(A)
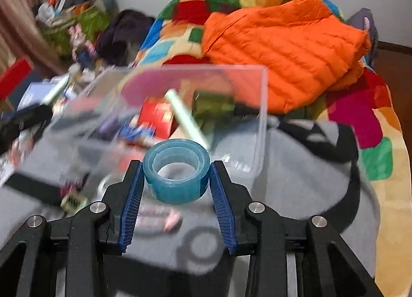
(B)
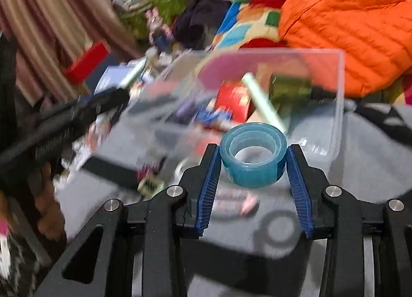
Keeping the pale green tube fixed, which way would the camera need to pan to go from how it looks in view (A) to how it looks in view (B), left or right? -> left
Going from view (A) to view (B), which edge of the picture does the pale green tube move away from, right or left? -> left
